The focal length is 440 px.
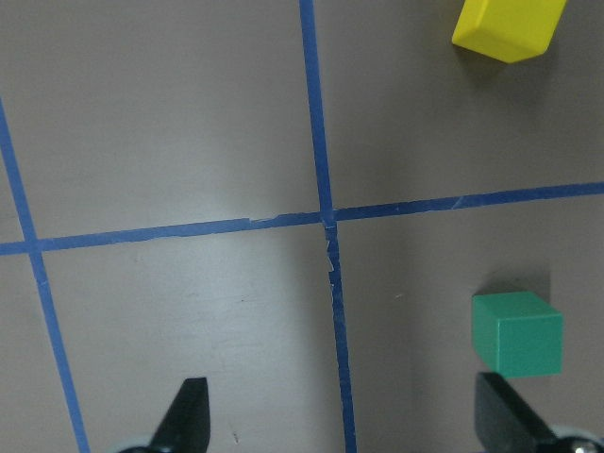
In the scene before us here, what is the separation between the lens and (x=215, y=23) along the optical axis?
1.037ft

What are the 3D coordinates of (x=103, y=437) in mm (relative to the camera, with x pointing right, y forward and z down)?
(-180, 391, 188)

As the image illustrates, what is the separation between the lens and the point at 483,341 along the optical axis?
34.8 cm

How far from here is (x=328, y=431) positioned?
1.288 feet

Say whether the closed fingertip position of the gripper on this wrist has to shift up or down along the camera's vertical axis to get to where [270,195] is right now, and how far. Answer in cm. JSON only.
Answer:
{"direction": "up", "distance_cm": 8.3}

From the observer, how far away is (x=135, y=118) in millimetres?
330

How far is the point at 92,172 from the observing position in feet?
1.112

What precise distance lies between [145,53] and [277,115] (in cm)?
10.6

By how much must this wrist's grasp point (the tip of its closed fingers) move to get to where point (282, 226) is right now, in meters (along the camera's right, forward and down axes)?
(-0.030, 0.190, -0.059)

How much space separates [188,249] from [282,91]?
145mm

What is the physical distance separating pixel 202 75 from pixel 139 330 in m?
0.214

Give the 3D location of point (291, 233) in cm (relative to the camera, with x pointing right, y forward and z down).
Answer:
(-1.1, 35.2, 0.4)

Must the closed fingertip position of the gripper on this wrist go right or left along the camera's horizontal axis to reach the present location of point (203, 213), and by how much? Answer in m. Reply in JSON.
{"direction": "left", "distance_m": 0.093}

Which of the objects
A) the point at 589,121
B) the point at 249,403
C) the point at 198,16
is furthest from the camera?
the point at 249,403

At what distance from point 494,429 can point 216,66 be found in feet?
0.951

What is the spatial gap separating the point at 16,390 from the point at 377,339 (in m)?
0.316

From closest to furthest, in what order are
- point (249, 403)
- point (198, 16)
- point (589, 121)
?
point (198, 16) → point (589, 121) → point (249, 403)

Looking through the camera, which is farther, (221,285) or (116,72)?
(221,285)

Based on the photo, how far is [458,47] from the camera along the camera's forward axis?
32.2 centimetres

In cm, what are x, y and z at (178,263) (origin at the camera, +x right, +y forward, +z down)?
(-10.2, 35.6, 2.9)

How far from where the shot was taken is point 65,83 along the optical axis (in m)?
0.324

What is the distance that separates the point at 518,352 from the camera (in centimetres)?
32.1

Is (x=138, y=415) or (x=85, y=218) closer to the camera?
(x=85, y=218)

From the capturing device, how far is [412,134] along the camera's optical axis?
33.6 centimetres

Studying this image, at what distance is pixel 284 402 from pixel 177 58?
0.295 metres

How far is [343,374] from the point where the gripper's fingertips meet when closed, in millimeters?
231
